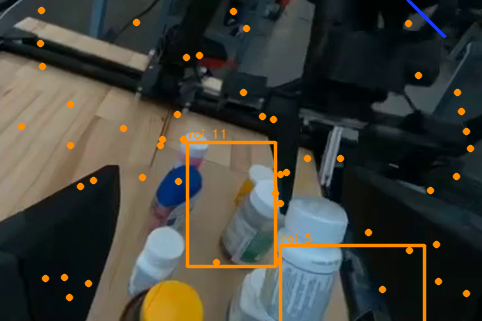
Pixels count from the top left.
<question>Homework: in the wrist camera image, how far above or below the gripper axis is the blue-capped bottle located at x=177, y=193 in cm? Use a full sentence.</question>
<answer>The vertical component of the blue-capped bottle located at x=177, y=193's offset from the gripper axis, in the wrist image, is 18.2 centimeters down.</answer>
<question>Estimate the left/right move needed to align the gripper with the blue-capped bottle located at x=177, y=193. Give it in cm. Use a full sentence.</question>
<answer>Measured left/right from the fingertips, the blue-capped bottle located at x=177, y=193 sits 4.3 centimeters left.</answer>
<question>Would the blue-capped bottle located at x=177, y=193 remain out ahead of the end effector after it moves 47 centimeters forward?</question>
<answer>no</answer>
